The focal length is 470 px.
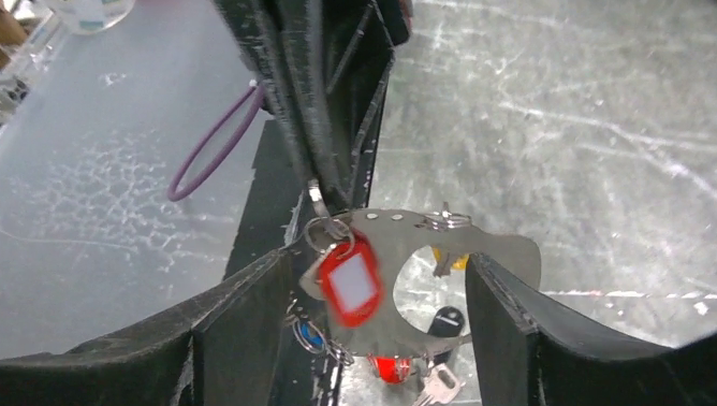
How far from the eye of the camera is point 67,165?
1.828 ft

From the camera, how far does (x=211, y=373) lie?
3.46 inches

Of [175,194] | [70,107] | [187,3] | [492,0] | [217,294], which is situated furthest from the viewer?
[187,3]

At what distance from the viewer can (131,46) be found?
667 mm

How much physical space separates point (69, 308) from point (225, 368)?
42.5 cm

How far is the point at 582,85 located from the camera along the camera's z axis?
0.439 metres

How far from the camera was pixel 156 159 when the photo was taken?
1.722 feet

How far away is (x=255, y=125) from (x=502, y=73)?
0.269 meters

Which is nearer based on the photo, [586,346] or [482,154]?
[586,346]

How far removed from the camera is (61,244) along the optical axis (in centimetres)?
49.0

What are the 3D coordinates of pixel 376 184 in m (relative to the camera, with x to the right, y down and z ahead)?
(0.017, -0.018, 0.436)

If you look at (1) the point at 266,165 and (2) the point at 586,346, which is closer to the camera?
(2) the point at 586,346

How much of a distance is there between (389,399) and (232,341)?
0.261 metres

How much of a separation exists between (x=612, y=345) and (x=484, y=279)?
44mm

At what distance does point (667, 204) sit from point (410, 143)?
0.228 metres

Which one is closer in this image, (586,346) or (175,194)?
(586,346)

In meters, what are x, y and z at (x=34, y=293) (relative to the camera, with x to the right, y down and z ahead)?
(-0.305, 0.086, 0.463)

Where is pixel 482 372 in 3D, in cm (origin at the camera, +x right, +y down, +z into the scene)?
(3.3, 4.4, 11.9)

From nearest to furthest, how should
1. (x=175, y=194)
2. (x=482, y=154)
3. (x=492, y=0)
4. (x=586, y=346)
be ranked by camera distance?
(x=586, y=346) < (x=482, y=154) < (x=175, y=194) < (x=492, y=0)

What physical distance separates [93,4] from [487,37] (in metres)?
0.563

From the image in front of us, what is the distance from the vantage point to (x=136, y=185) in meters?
0.510

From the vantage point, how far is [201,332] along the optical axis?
3.35 inches

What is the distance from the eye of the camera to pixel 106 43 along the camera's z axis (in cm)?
68.8
